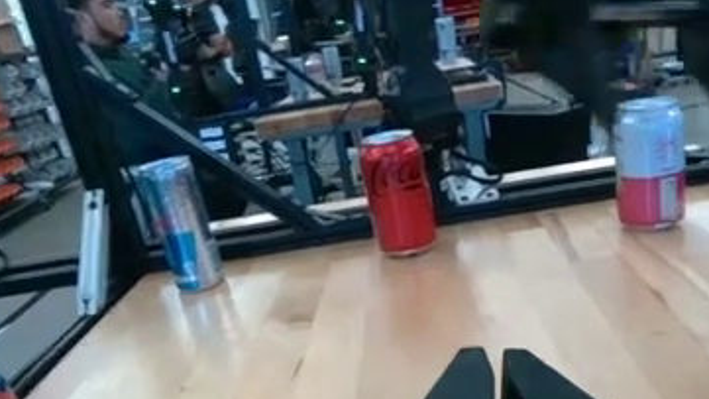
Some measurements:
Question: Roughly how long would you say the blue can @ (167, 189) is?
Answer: I make the blue can @ (167, 189) about 14cm.

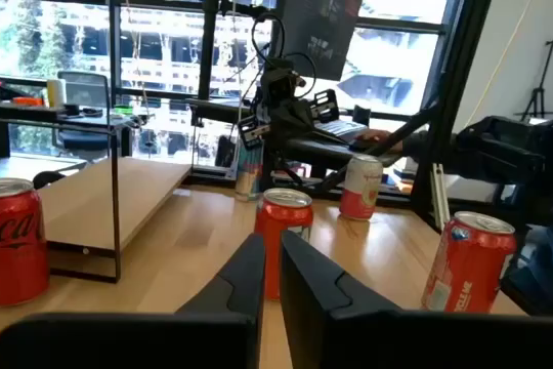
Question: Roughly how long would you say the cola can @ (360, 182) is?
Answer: I make the cola can @ (360, 182) about 12cm.

